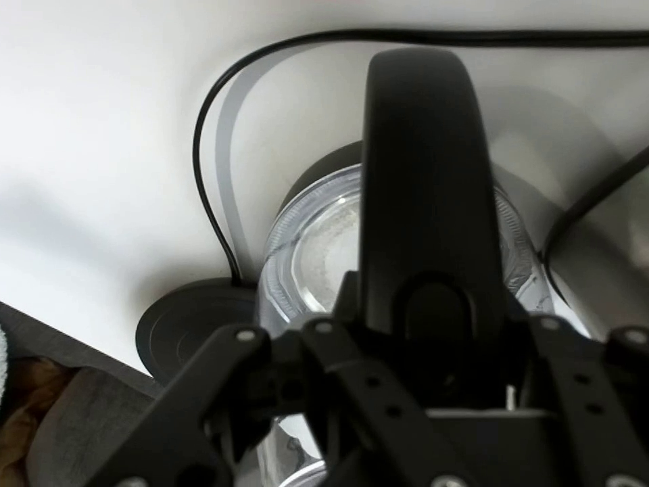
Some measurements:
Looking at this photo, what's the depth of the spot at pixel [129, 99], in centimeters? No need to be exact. 27 centimeters
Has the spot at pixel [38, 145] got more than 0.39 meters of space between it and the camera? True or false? false
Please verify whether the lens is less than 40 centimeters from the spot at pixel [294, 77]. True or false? true
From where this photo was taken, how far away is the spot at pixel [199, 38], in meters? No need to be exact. 0.25 meters
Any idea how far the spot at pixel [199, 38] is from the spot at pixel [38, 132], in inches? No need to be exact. 5 inches
